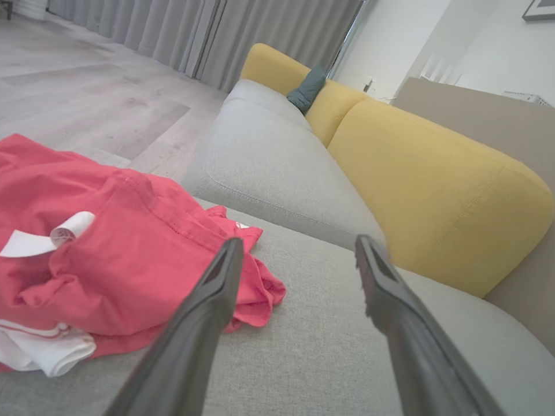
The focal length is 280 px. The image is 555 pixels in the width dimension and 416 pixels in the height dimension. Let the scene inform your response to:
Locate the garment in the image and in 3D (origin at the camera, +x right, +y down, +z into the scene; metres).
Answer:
(78, 242), at (-0.129, 0.023, 0.189)

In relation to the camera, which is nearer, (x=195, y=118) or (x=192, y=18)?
(x=195, y=118)

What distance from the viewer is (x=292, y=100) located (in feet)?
7.810

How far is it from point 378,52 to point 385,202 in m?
1.911

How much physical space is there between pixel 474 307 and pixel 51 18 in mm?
4045

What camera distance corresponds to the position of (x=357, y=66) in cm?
263.9

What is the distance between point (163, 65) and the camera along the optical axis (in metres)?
3.267

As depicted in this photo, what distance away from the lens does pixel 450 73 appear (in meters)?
1.707

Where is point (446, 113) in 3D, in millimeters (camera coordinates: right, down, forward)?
(799, -449, 1287)

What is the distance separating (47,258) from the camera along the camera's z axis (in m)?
0.189

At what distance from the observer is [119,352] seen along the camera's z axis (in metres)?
0.207

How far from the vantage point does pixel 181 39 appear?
3.258 m

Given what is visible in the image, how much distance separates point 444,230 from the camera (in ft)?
2.233

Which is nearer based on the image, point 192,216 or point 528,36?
point 192,216

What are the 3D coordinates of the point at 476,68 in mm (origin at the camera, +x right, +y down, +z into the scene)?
(1158, -818, 1562)

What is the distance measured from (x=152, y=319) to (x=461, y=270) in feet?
2.531

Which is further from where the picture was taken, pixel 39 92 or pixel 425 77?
pixel 425 77

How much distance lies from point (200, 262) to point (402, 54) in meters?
2.175
